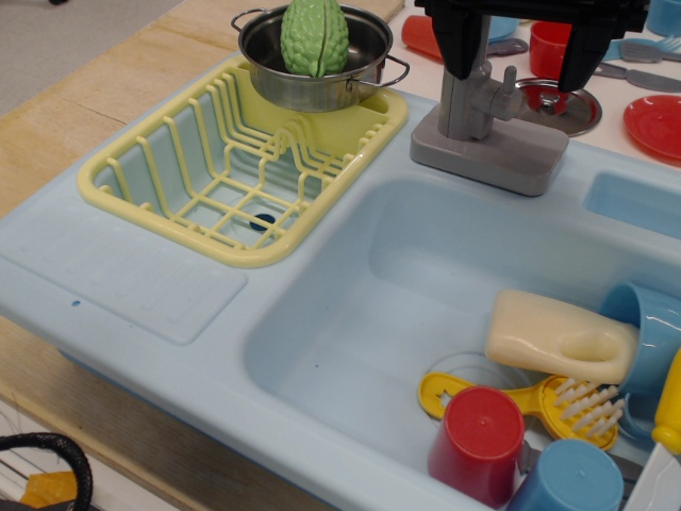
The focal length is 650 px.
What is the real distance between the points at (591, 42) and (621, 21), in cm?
1.4
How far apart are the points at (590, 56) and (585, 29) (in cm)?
1.7
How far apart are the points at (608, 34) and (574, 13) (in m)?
0.018
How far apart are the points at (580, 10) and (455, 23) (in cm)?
5.3
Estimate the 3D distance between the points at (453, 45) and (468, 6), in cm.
1.9
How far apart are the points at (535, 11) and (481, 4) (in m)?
0.024
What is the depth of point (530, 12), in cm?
28.4
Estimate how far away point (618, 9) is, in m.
0.270
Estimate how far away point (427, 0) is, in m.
0.299
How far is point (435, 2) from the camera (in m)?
0.287
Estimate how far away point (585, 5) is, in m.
0.274
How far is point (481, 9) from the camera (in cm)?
29.2
